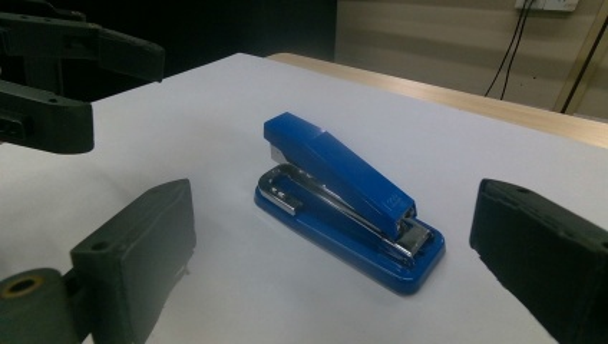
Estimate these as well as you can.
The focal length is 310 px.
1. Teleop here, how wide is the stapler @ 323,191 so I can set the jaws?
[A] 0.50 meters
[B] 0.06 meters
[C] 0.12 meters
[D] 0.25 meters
B
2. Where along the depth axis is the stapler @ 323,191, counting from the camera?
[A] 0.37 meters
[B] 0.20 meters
B
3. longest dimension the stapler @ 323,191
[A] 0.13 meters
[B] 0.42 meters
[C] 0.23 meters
A
